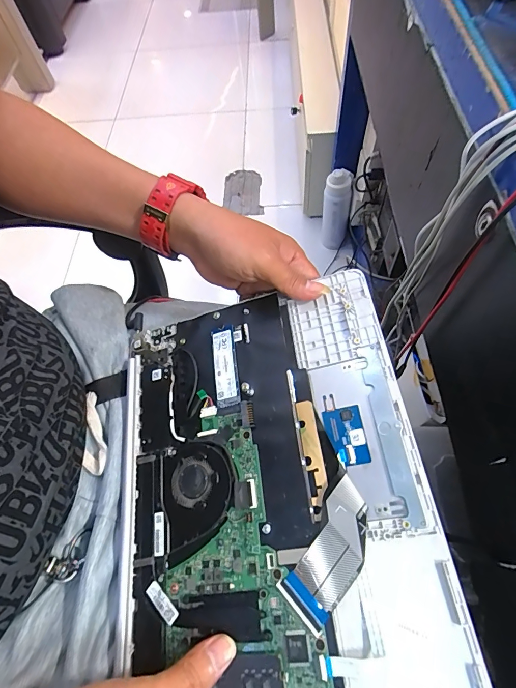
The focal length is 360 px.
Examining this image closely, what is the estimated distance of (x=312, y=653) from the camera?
221 mm

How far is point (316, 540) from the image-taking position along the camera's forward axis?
24.3 cm

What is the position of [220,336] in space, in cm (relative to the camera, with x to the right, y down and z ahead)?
(-3.5, -0.7, 33.4)

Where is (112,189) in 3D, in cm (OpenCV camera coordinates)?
(-12.7, -13.5, 31.3)

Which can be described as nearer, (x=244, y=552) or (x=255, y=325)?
(x=244, y=552)

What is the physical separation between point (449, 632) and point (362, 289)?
0.237 m

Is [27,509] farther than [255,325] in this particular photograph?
No

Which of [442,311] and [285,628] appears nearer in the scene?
[285,628]

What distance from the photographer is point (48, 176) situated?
0.317m

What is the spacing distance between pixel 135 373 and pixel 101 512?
124 mm

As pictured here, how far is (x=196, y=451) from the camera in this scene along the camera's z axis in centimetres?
29.9

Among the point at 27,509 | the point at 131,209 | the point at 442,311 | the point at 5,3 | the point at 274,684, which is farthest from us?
the point at 5,3

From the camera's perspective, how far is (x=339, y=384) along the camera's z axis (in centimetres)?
28.5

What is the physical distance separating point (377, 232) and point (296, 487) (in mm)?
914

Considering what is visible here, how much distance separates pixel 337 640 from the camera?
0.729 feet

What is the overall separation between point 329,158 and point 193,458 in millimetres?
1065

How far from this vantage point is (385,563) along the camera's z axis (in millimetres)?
231

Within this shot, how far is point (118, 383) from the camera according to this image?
0.361 meters

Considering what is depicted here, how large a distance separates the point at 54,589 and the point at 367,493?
0.256 meters

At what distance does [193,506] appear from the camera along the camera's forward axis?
0.925ft

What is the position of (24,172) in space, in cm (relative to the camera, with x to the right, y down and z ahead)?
(-20.5, -15.1, 31.6)

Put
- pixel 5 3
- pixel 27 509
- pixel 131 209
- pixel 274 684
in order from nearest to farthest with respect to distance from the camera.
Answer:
pixel 274 684 < pixel 27 509 < pixel 131 209 < pixel 5 3
